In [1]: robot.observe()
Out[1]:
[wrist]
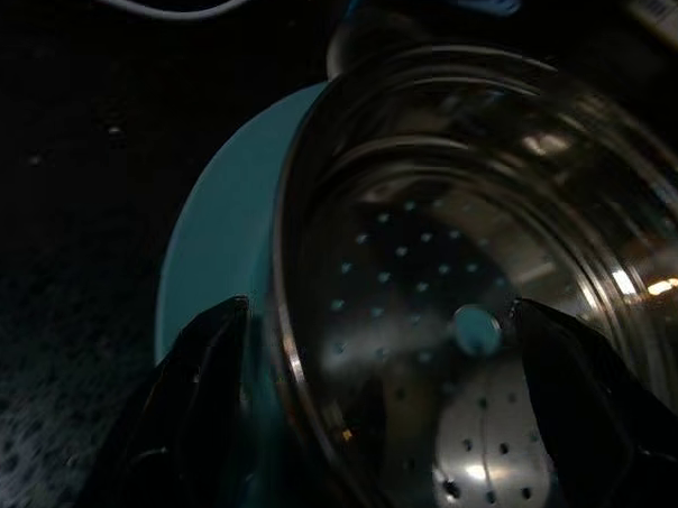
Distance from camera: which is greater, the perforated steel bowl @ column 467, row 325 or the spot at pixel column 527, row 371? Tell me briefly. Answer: The perforated steel bowl @ column 467, row 325, I'd say.
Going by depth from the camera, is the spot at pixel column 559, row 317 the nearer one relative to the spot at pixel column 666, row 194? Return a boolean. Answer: true
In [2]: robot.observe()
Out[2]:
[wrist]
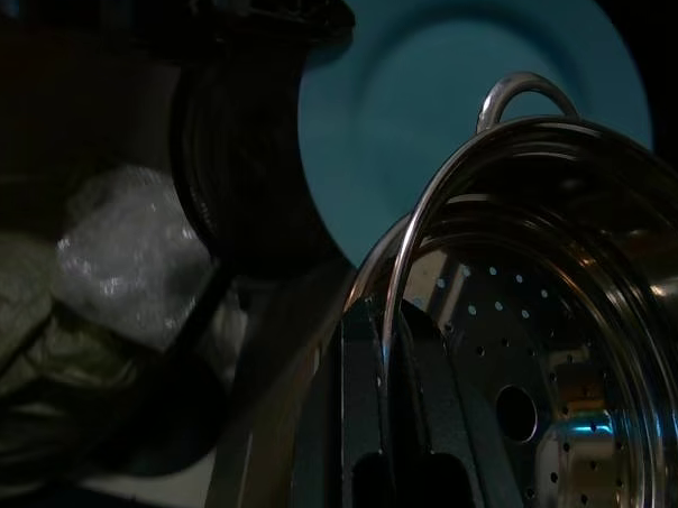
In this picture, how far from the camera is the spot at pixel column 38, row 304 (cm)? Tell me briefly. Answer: Roughly 68.1 cm.
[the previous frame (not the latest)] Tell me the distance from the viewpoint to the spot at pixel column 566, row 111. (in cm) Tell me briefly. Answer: 19.6 cm, roughly.
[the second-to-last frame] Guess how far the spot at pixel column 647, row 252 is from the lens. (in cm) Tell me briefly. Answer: Depth: 17.6 cm.
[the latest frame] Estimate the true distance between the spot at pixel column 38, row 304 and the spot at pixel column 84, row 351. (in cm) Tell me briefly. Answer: About 9.8 cm, straight-line.
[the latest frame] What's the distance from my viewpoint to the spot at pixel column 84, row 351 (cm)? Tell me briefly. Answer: Depth: 68.0 cm.
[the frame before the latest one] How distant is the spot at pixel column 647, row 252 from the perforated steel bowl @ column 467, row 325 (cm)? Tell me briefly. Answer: About 7.9 cm apart.
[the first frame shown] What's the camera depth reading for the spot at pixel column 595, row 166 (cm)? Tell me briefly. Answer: Close to 18.6 cm.
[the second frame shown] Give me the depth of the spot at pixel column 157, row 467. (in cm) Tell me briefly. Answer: Maybe 86.5 cm.
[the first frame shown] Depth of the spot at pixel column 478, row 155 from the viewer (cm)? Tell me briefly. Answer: Close to 18.0 cm.
